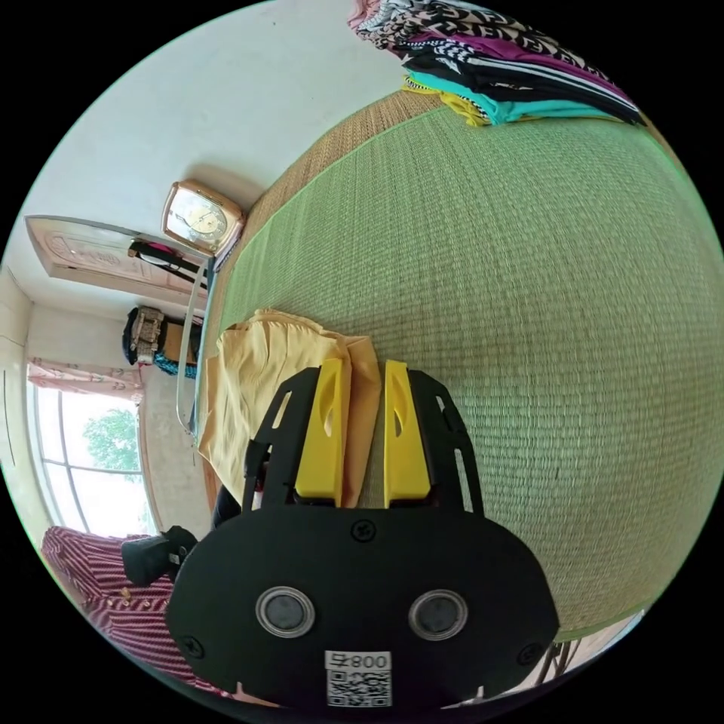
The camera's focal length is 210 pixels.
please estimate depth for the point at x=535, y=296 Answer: 13.9 cm
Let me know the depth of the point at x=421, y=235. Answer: 21.7 cm
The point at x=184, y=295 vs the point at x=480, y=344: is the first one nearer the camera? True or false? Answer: false
